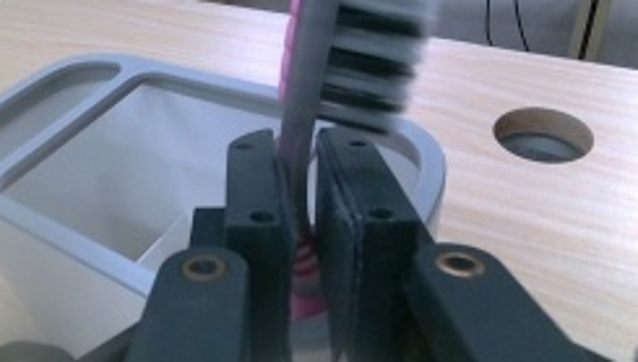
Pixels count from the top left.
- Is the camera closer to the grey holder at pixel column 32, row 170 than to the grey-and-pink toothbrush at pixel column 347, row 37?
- nope
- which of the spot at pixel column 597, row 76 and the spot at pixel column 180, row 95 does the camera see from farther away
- the spot at pixel column 597, row 76
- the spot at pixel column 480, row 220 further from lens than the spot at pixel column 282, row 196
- yep
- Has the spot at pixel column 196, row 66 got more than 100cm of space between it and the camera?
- nope
